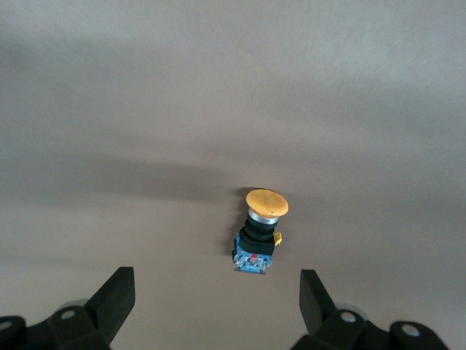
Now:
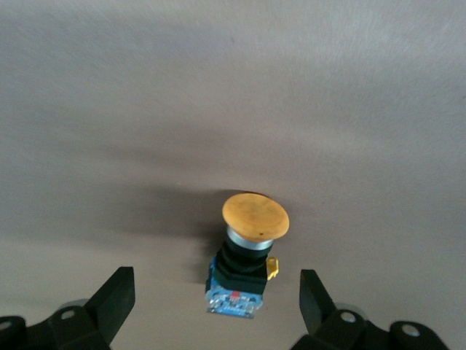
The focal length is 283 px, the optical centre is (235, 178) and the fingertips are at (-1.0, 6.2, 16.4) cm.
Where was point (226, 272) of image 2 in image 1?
[247, 240]
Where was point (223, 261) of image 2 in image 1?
[245, 233]
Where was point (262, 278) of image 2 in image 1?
[272, 244]
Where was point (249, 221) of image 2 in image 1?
[263, 205]
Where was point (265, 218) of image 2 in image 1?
[273, 203]
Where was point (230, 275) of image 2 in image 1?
[250, 242]
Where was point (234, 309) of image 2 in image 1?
[252, 267]
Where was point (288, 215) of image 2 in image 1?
[288, 202]
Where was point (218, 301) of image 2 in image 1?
[242, 262]
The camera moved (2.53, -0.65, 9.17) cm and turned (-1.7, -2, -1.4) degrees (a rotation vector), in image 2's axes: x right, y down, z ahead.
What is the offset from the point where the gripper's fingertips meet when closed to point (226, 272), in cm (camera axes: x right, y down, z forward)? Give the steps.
Match in image 1: (247, 240)
Lens distortion: small
With the camera's turn undone = (247, 240) rotated by (1.7, 2, 1.4) degrees = (255, 232)
Shift in y = 232 - 272 = -40 px
Pixels from centre = 232 - 178 = 54 px
Depth = (focal length * move down - pixels from centre * move ahead) / shift = (283 * (-0.65) - 54 * 9.17) / (-40) = (-183.95 - 495.18) / (-40) = -679.13 / (-40) = 17.0 cm
Right of the camera = (x - centre x) * depth / focal length = (226 - 235) * 17.0 / 283 = -0.5 cm
Down from the camera = (y - centre y) * depth / focal length = (272 - 178) * 17.0 / 283 = 5.6 cm
Offset = (right, down, depth) - fingertips = (-0.5, 5.6, 17.0) - (-1.0, 6.2, 16.4) = (0.5, -0.6, 0.6) cm
Would the fingertips close on that exact spot? maybe
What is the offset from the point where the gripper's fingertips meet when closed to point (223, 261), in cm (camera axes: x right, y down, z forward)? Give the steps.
Match in image 1: (245, 233)
Lens distortion: small
With the camera's turn undone = (245, 233) rotated by (1.7, 2, 1.4) degrees = (254, 225)
Shift in y = 225 - 261 = -36 px
Pixels from centre = 225 - 178 = 47 px
Depth = (focal length * move down - pixels from centre * move ahead) / shift = (283 * (-0.65) - 47 * 9.17) / (-36) = (-183.95 - 430.99) / (-36) = -614.94 / (-36) = 17.1 cm
Right of the camera = (x - centre x) * depth / focal length = (223 - 235) * 17.1 / 283 = -0.7 cm
Down from the camera = (y - centre y) * depth / focal length = (261 - 178) * 17.1 / 283 = 5.0 cm
Offset = (right, down, depth) - fingertips = (-0.7, 5.0, 17.1) - (-1.0, 6.2, 16.4) = (0.3, -1.2, 0.7) cm
Would the fingertips close on that exact spot? maybe
